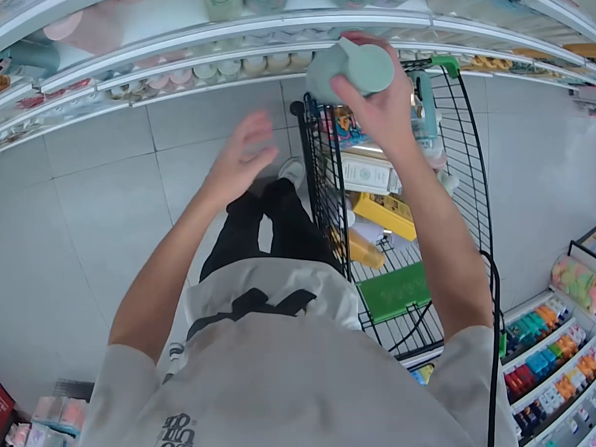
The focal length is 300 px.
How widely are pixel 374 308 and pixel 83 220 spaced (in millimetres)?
1424

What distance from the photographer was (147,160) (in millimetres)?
1240

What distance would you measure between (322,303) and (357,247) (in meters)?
0.427

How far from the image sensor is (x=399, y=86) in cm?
28.3

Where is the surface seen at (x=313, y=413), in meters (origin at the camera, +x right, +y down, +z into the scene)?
(0.020, 0.169, 0.232)

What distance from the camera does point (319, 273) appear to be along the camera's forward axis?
0.583 meters

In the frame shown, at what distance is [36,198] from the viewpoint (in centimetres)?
117.3

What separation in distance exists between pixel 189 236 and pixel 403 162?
27.8cm

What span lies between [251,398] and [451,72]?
74.7cm

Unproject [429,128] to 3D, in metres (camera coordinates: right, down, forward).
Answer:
(0.337, -0.230, 0.683)

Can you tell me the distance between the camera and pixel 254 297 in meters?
0.498

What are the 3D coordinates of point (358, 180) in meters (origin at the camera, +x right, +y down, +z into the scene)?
(0.149, -0.103, 0.726)

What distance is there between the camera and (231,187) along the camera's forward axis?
38.1cm

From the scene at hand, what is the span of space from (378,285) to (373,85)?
0.754 metres

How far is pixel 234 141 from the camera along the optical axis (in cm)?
40.4

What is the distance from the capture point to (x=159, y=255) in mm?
355

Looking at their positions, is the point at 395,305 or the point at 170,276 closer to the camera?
the point at 170,276

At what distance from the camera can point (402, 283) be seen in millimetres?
921

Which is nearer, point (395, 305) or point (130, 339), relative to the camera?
point (130, 339)

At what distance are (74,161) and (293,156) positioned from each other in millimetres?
1075
